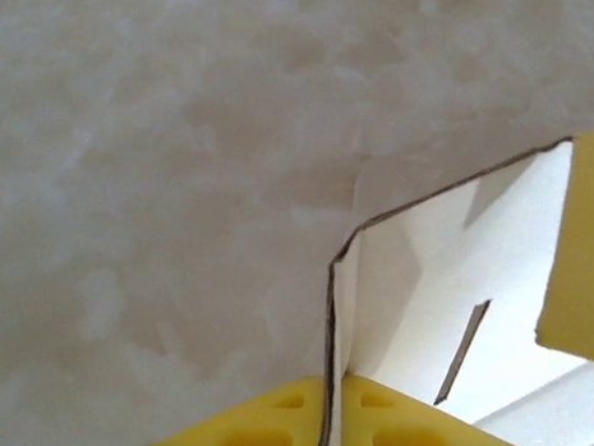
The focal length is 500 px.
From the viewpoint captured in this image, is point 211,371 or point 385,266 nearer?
point 385,266

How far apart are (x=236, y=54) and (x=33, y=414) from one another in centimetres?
17.7

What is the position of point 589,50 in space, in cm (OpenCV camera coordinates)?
(17.7, -10.5, 29.2)

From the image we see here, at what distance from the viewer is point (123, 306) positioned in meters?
0.186

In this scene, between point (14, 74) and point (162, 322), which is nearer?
point (162, 322)

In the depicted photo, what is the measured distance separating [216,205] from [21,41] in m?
0.123

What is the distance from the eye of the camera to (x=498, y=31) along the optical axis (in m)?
0.287

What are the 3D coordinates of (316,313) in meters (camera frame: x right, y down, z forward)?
(0.008, 0.035, 0.194)

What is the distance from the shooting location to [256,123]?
0.762ft

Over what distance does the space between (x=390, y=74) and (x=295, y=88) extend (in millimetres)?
52

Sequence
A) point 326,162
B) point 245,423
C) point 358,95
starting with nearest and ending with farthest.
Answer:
point 245,423 < point 326,162 < point 358,95

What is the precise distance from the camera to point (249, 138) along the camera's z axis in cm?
22.8

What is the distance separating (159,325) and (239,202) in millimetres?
59

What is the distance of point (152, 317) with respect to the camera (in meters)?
0.185

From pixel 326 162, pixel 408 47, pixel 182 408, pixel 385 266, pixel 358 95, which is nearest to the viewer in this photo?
pixel 385 266

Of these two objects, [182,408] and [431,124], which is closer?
[182,408]

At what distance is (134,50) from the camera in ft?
0.797

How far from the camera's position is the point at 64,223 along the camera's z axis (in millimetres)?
198

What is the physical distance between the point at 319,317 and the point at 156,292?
6.2 centimetres

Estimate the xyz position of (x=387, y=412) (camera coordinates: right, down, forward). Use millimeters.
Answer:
(14, 29, 76)

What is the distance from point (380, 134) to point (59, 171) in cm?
14.1

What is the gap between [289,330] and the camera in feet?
0.621

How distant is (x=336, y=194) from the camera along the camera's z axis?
22.0cm
